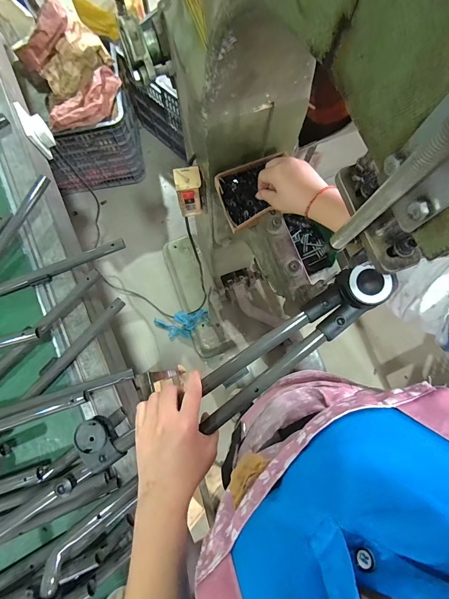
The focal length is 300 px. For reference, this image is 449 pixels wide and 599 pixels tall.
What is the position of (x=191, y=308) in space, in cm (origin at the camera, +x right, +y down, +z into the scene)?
(-14.2, 4.1, 131.5)

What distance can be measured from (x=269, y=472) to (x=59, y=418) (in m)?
0.40

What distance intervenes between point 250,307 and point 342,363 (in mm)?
516

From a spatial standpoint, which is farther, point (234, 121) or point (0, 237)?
point (0, 237)

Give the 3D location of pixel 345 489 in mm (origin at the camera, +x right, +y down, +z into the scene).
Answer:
(81, 127, 203)

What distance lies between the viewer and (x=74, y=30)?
110.5 cm

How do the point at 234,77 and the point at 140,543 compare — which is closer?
the point at 140,543

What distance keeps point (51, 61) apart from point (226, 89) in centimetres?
116.6

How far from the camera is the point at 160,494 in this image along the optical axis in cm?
31.2

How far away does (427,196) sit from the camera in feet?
0.49

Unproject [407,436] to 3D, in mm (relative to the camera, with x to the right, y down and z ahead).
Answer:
(126, 94, 207)

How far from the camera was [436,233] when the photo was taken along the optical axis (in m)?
0.16

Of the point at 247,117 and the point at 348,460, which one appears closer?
the point at 348,460

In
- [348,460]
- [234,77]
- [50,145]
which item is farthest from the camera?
[50,145]

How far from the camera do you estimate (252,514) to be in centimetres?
23.0

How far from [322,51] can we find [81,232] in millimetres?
1528

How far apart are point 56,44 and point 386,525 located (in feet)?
5.13

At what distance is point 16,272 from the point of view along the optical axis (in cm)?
55.6

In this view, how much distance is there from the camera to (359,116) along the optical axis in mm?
180

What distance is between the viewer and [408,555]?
0.554 ft

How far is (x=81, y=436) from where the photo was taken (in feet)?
1.19

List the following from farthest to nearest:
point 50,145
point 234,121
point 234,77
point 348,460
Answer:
point 50,145 → point 234,121 → point 234,77 → point 348,460

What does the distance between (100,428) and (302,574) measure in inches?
10.28
